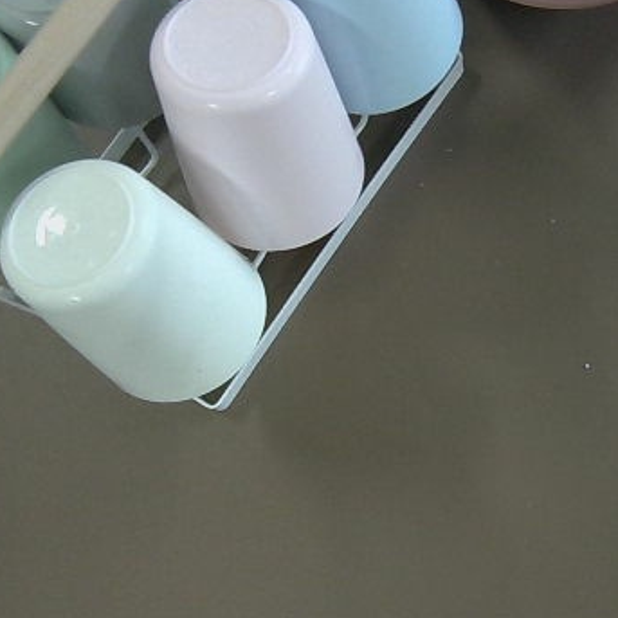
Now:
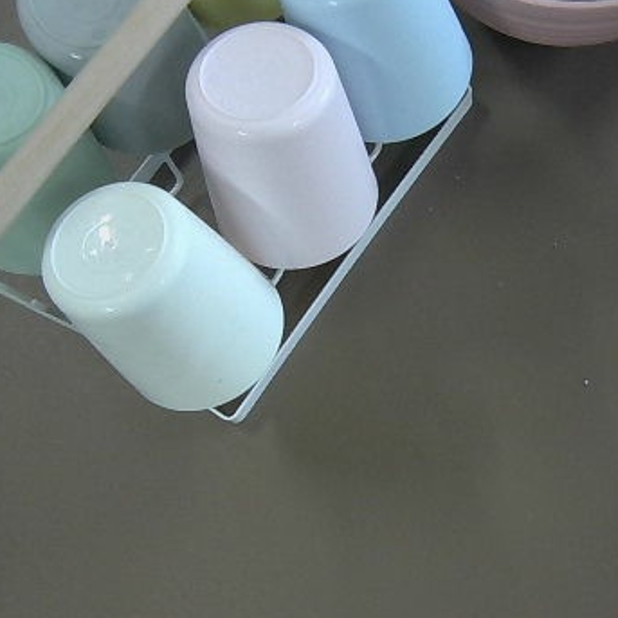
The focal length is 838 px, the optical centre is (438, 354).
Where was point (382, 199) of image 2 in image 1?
[369, 174]
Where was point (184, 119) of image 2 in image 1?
[153, 90]
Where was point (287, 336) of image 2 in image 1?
[270, 321]
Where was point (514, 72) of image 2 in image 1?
[507, 37]
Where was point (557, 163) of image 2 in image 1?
[553, 134]
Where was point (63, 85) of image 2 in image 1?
[17, 54]
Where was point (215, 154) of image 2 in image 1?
[185, 127]
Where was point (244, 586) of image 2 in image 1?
[229, 583]
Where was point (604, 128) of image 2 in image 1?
[603, 97]
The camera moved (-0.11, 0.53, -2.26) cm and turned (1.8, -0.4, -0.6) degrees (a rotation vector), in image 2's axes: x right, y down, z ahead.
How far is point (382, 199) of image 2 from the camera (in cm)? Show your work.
Same point in image 1: (369, 174)
Lens distortion: small
Corrected for the turn = (369, 174) rotated by (-1.8, 0.4, 0.6) degrees = (377, 201)
Disparity in x = 377 - 382 = -5 px, too small to triangulate
Depth by eye ≈ 47.8 cm
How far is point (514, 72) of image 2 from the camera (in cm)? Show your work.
Same point in image 1: (507, 37)
Lens distortion: small
Corrected for the turn = (507, 37) rotated by (-1.8, 0.4, 0.6) degrees = (515, 67)
Disparity in y = 67 - 72 = -5 px, too small to triangulate
Depth by eye ≈ 48.9 cm
